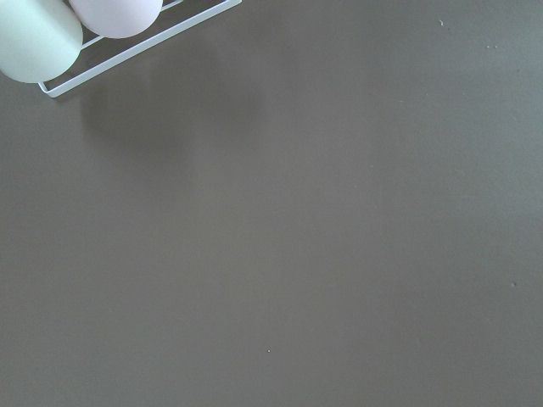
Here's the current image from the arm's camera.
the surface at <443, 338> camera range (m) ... 0.419
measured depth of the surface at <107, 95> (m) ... 0.405
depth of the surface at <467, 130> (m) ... 0.437
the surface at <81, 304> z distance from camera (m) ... 0.388
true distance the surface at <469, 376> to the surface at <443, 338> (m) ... 0.050
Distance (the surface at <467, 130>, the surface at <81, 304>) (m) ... 0.445
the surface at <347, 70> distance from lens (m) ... 0.429
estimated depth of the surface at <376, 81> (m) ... 0.432
